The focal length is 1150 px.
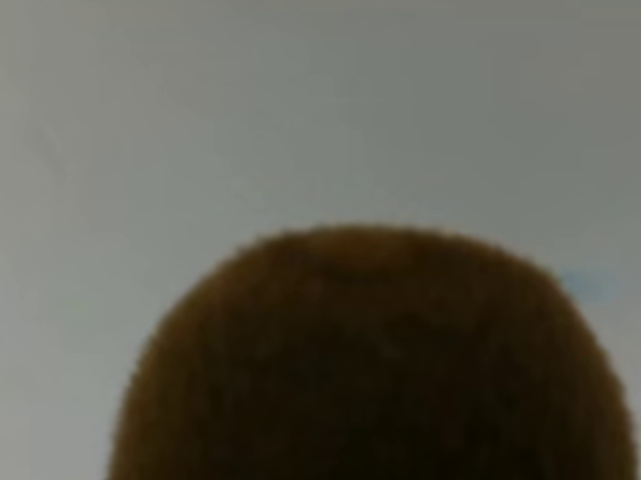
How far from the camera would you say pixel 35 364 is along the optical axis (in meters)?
0.259

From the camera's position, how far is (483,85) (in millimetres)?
246

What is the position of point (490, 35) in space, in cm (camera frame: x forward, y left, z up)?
(24.4, -3.6, 4.3)

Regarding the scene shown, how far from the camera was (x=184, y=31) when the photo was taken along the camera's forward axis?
0.248 m

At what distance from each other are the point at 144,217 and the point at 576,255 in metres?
0.095

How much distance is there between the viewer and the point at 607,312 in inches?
9.87

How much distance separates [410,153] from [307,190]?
0.078 ft

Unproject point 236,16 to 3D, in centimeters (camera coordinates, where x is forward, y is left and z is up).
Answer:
(24.7, 1.8, 4.8)

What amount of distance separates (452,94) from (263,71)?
0.041 meters

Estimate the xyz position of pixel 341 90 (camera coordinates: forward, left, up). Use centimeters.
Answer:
(24.8, -0.5, 3.2)

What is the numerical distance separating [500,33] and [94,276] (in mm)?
102

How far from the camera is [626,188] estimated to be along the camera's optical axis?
24.7 cm

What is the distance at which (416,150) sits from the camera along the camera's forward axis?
0.249 meters

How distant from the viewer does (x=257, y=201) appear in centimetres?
25.2

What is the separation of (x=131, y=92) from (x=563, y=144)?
0.094 m

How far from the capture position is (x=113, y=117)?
25.1 cm

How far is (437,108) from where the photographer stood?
247 mm

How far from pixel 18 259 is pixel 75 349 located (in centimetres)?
2.4
